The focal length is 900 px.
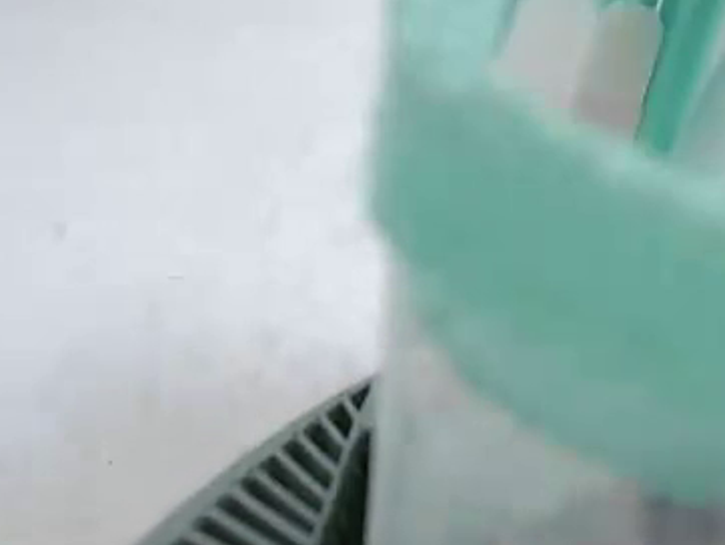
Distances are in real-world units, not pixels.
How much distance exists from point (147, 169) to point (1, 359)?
0.292 ft

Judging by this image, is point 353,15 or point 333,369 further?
point 353,15

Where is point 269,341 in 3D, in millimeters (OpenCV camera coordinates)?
(-29, 22, 293)

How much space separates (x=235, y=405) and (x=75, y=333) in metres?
0.064

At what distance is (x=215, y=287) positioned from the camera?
0.311 meters

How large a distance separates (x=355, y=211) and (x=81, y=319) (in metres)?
0.098

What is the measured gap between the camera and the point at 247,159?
349 millimetres

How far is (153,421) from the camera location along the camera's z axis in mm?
281

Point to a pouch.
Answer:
(649,343)

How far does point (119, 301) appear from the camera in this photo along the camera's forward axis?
12.29 inches

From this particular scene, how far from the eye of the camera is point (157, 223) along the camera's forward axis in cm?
33.3

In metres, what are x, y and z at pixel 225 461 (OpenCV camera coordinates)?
(-0.039, 0.054, 0.268)

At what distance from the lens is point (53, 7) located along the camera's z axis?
427 millimetres

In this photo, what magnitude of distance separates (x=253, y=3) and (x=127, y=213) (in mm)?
131

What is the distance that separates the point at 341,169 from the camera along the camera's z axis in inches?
13.39

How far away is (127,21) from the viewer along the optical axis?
1.361ft
